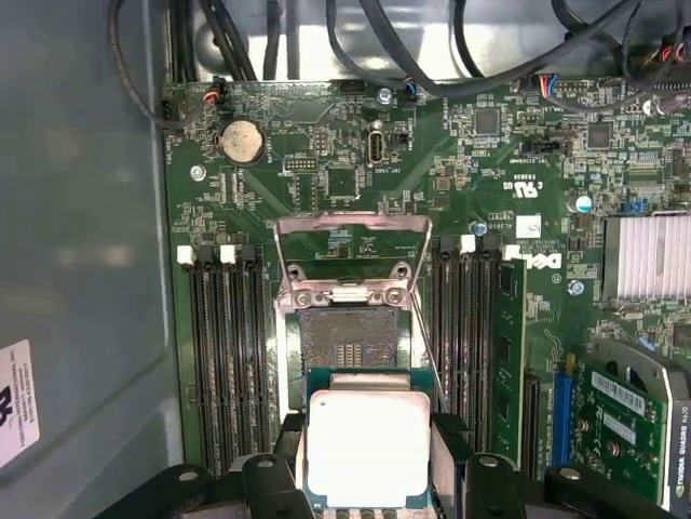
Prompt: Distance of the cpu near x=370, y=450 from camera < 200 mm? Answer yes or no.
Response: yes

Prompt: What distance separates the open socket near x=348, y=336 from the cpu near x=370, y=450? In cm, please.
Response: Close to 8.0 cm.

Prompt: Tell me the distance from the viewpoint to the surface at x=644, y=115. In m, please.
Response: 0.218 m.

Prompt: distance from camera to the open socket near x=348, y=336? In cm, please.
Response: Roughly 22.4 cm from the viewpoint.

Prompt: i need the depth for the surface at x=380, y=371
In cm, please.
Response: About 15.8 cm.

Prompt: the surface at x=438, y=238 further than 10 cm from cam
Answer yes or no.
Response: yes

